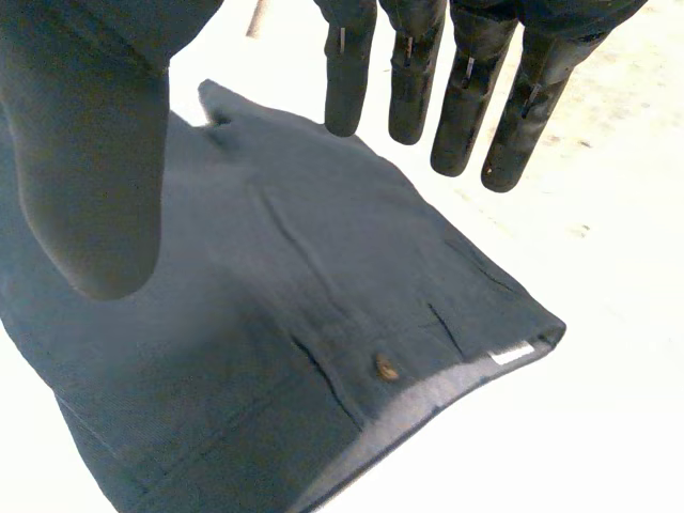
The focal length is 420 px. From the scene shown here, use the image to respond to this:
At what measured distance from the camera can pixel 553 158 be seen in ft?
2.011

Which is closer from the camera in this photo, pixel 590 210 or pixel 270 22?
pixel 590 210

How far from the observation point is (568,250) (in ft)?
2.039

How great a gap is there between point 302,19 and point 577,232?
2.114ft

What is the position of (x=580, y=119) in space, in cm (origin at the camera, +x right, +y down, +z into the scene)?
(33.9, -18.7, 58.4)

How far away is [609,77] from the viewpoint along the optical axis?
55.6 centimetres

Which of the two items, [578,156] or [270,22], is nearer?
[578,156]

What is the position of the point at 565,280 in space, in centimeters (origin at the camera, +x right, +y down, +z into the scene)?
(34.0, 4.1, 62.6)

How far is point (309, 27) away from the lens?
828mm

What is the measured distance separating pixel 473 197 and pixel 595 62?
24.4 cm

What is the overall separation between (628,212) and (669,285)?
110mm

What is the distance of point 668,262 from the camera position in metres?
0.552

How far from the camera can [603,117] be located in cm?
56.8

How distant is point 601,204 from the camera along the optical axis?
587 mm

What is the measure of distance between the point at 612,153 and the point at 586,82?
0.340 feet

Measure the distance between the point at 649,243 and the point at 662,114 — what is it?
0.165m

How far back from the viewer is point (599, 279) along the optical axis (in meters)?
0.603

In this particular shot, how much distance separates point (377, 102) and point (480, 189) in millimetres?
248

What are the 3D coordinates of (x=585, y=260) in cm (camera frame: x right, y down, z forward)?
(36.0, 1.1, 61.0)

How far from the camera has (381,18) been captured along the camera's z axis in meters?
0.735
